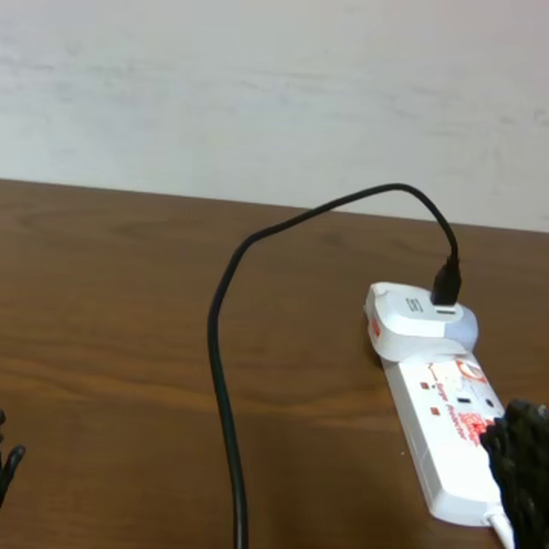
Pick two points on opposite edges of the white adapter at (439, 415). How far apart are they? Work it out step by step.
Real size ≈ 6.7 cm
Endpoints: (403, 428), (496, 397)
Apparent size = √((496 − 403)² + (428 − 397)²) = 98 px
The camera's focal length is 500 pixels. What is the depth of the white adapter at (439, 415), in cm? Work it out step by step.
Depth = focal length × real size / apparent size = 500 × 6.7 / 98 = 34.2 cm
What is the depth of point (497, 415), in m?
0.309
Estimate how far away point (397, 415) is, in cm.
33.3
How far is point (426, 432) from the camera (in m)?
0.295
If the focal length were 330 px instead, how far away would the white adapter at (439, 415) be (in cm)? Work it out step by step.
Depth = focal length × real size / apparent size = 330 × 6.7 / 98 = 22.6 cm
